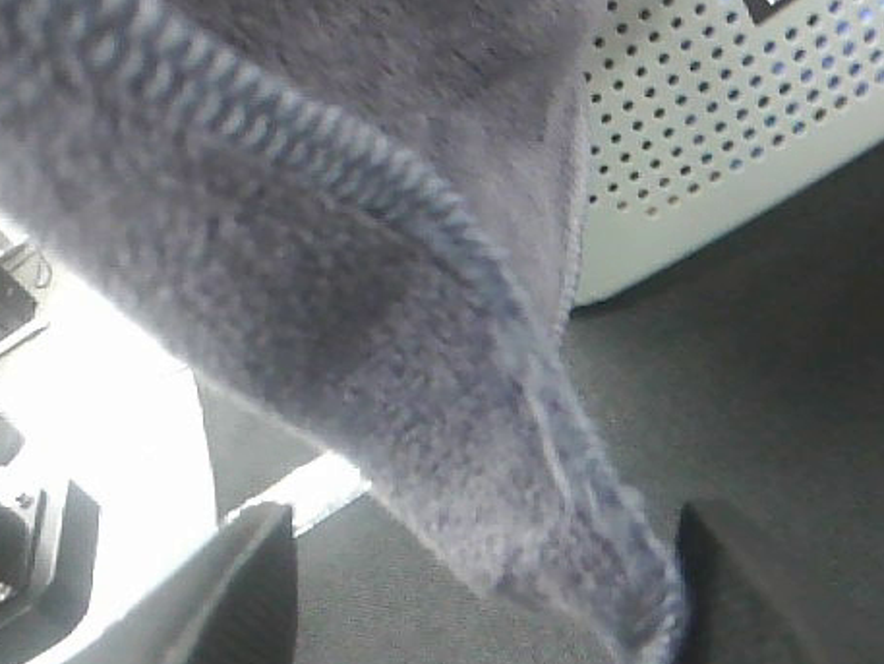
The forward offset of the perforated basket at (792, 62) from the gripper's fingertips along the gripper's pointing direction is 31.3 centimeters.
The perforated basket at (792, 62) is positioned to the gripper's right.
